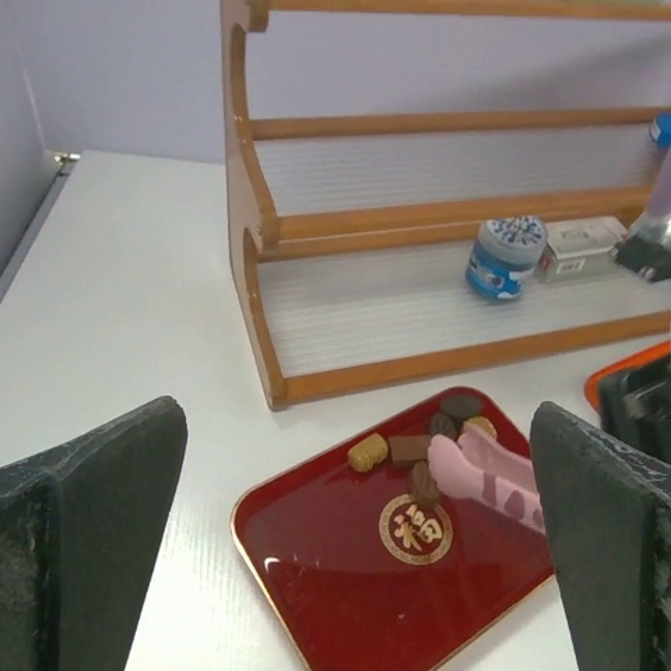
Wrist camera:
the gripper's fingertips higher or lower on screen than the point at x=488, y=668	Higher.
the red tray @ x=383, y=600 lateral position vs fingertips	Right: 0.8 cm.
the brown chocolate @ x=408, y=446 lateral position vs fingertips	Right: 2.7 cm.
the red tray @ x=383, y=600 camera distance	41.3 cm.
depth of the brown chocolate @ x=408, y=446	48.1 cm.
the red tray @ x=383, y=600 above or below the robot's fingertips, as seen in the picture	Below.
